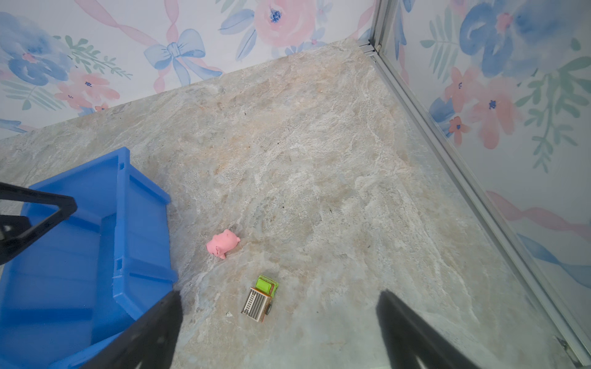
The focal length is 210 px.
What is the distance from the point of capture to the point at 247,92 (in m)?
0.49

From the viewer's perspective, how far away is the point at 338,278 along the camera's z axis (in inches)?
11.25

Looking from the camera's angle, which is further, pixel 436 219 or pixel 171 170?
pixel 171 170

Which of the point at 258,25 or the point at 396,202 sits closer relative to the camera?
the point at 396,202

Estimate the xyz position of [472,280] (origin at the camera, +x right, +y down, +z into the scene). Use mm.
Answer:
(242, 115, 262)

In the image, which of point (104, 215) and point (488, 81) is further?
point (104, 215)

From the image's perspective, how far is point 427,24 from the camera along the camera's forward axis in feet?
1.30

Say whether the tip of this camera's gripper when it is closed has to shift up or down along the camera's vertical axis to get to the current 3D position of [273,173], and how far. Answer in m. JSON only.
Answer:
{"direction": "up", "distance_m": 0.067}

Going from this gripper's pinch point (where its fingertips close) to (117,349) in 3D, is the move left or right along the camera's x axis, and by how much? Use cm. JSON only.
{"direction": "left", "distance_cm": 4.9}

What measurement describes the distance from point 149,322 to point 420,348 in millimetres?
92

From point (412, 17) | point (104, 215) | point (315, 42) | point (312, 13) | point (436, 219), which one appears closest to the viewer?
point (436, 219)

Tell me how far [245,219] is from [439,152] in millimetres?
353

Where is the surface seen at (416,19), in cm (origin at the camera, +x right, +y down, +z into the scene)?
(27.5, -31.3, 42.0)

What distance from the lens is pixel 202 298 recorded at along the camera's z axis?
0.30 metres

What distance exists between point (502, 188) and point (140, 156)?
663mm

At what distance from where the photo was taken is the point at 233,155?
0.41m

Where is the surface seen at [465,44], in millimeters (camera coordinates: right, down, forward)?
(296, -210, 333)

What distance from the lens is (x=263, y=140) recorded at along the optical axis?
0.42 metres

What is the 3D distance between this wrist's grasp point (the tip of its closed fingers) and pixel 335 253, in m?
0.23

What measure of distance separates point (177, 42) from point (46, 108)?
38.3cm

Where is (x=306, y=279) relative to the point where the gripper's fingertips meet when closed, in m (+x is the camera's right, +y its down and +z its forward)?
(0.036, 0.076, 0.197)

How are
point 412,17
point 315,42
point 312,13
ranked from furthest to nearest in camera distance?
point 315,42
point 312,13
point 412,17

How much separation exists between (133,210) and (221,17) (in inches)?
16.73

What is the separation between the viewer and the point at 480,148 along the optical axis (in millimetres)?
344

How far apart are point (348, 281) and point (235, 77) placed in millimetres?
493

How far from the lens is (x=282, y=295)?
286 mm

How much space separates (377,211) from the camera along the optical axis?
0.32 metres
